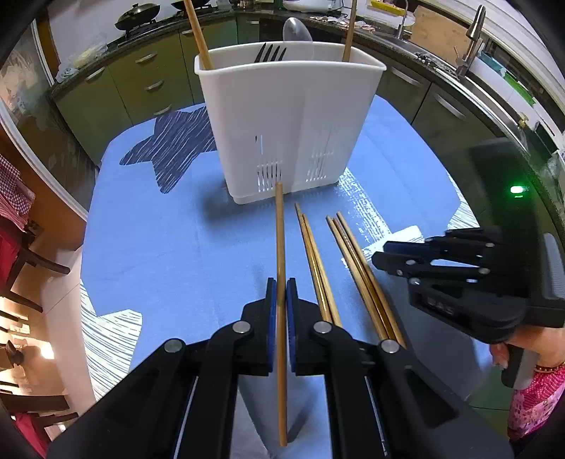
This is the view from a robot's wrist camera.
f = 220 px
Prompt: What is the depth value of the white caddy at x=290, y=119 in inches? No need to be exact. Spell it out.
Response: six inches

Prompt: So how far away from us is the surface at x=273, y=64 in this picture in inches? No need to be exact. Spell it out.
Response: four inches

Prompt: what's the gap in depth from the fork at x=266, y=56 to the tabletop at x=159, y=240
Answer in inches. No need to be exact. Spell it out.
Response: three inches

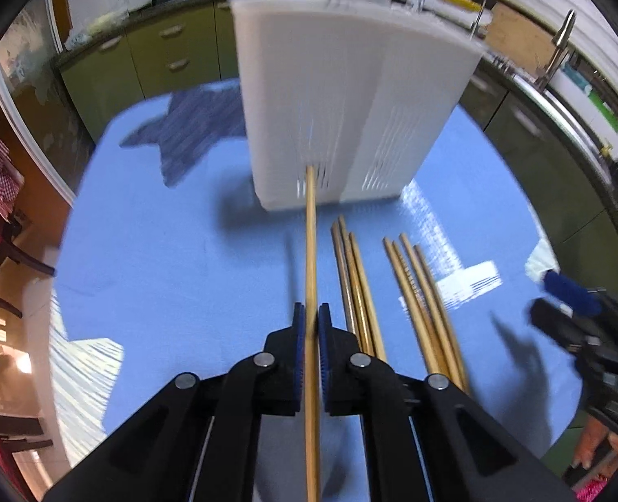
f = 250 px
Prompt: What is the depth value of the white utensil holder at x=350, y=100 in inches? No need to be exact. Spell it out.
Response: five inches

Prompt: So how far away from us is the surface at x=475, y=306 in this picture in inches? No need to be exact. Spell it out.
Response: seven inches

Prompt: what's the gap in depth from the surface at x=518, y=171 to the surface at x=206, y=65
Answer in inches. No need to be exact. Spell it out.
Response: twenty-two inches

